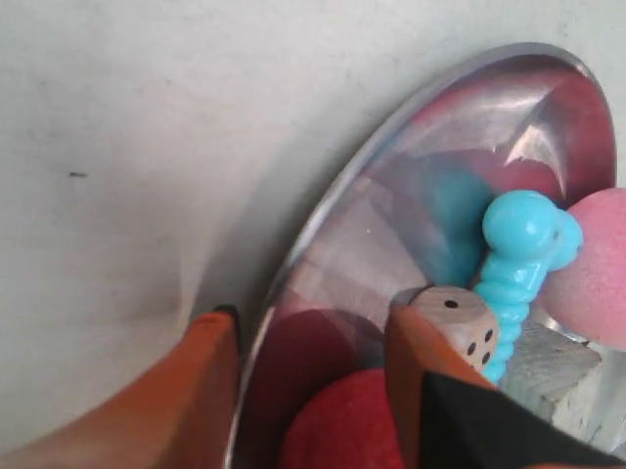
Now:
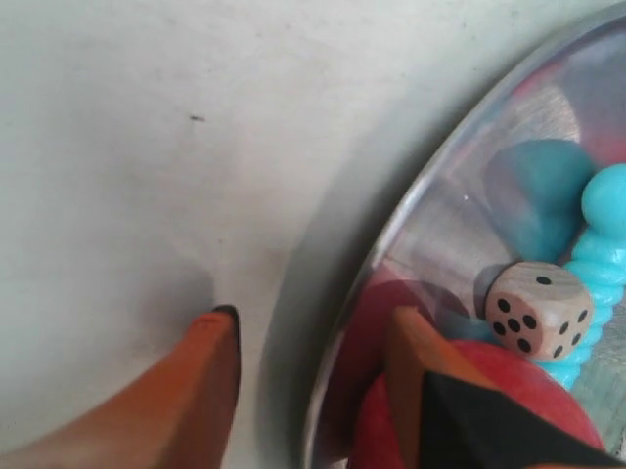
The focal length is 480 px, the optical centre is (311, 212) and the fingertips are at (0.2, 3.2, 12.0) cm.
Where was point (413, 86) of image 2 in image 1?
[303, 131]
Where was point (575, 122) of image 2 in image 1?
[470, 153]
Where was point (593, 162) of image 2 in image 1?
[492, 188]
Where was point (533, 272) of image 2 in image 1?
[442, 296]
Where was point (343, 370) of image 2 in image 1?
[262, 410]
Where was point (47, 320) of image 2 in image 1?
out of view
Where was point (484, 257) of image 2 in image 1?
[397, 283]
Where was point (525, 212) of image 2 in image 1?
[431, 240]
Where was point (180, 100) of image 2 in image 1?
[56, 159]
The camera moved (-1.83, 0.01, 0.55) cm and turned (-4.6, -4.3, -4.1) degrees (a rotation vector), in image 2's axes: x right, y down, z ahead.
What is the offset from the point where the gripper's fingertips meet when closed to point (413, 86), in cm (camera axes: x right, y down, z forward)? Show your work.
In image 1: (303, 131)
Lens distortion: small
Without the rotation = (303, 131) rotated by (4.6, 4.3, 4.1) degrees = (347, 91)
Disparity in x = 347 - 413 = -66 px
Pixels from centre = 347 - 311 = 36 px
Depth = (focal length * move right - pixels from centre * move ahead) / disparity = (480 * (-1.83) - 36 * 0.55) / (-66) = (-878.4 - 19.8) / (-66) = -898.2 / (-66) = 13.6 cm
Right of the camera = (x - centre x) * depth / focal length = (413 - 311) * 13.6 / 480 = 2.9 cm
Down from the camera = (y - centre y) * depth / focal length = (86 - 212) * 13.6 / 480 = -3.6 cm
From the fingertips = (right, down, depth) - fingertips = (2.9, -3.6, 13.6) - (0.2, 3.2, 12.0) = (2.7, -6.8, 1.6) cm
Between the fingers? no
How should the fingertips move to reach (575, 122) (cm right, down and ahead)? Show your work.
In image 1: (470, 153)
Lens distortion: small
Without the rotation = (470, 153) rotated by (4.6, 4.3, 4.1) degrees = (519, 125)
Disparity in x = 519 - 575 = -56 px
Pixels from centre = 519 - 311 = 208 px
Depth = (focal length * move right - pixels from centre * move ahead) / disparity = (480 * (-1.83) - 208 * 0.55) / (-56) = (-878.4 - 114.4) / (-56) = -992.8 / (-56) = 17.7 cm
Right of the camera = (x - centre x) * depth / focal length = (575 - 311) * 17.7 / 480 = 9.7 cm
Down from the camera = (y - centre y) * depth / focal length = (122 - 212) * 17.7 / 480 = -3.3 cm
From the fingertips = (right, down, depth) - fingertips = (9.7, -3.3, 17.7) - (0.2, 3.2, 12.0) = (9.5, -6.5, 5.7) cm
Between the fingers? no
